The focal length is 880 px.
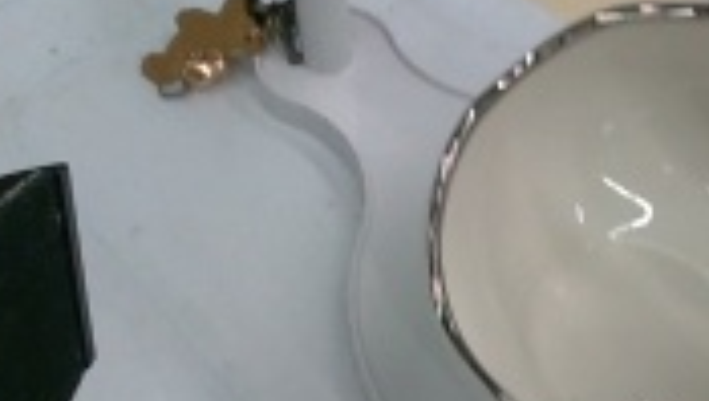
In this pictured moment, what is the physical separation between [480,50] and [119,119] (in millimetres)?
149

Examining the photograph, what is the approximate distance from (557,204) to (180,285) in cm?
13.2

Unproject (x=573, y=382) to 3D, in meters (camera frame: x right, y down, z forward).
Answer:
(0.066, 0.055, 0.264)

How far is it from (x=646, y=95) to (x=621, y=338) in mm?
75

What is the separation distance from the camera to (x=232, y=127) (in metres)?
0.348

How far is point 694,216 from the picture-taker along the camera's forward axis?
0.842ft

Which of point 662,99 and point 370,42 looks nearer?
point 662,99

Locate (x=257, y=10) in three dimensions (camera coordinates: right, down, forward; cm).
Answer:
(-3.8, -7.5, 34.5)

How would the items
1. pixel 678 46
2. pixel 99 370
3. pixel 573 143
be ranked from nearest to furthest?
pixel 678 46
pixel 573 143
pixel 99 370

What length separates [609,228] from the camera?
0.869 ft

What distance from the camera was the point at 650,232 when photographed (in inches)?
10.35

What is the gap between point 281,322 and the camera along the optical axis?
0.297 m

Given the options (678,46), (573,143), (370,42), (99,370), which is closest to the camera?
(678,46)

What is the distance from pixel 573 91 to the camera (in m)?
0.245

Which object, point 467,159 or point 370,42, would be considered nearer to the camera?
point 467,159

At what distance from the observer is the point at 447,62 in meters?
0.358

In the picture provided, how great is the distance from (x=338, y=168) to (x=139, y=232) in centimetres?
7.6

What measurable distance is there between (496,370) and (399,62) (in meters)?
0.157

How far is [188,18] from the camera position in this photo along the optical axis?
1.208ft

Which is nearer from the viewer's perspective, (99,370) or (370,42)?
(99,370)

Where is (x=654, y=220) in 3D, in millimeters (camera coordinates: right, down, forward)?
(91, 6, 262)

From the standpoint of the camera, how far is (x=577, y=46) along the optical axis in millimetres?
234

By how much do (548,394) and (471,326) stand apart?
4.2cm
